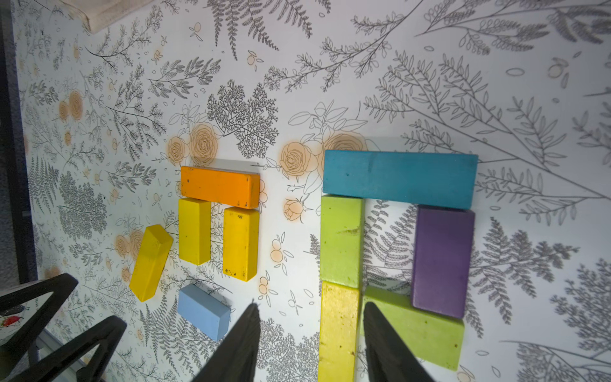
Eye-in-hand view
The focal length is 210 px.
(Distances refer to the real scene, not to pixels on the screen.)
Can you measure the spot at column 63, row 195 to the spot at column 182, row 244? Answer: approx. 12.1 inches
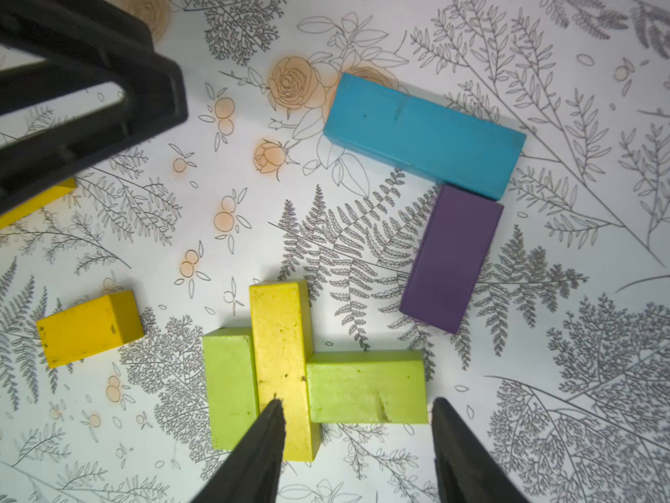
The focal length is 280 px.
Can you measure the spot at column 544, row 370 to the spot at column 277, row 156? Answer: approx. 6.8 inches
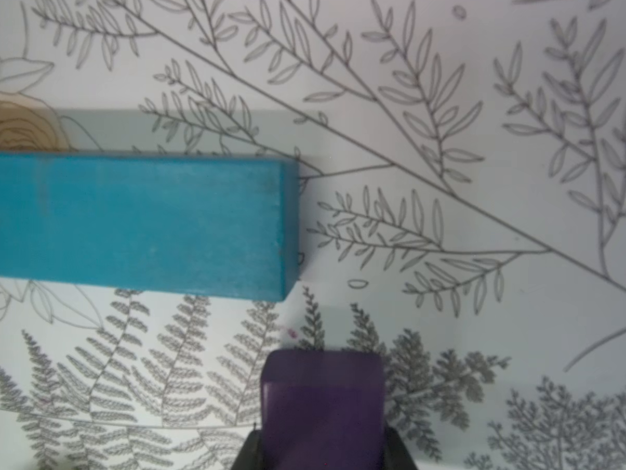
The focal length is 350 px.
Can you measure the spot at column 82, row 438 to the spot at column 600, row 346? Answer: approx. 6.0 inches
